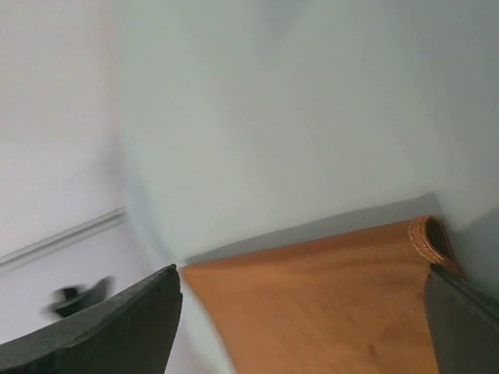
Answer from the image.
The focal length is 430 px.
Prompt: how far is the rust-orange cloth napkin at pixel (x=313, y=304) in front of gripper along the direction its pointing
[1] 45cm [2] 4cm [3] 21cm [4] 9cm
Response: 2

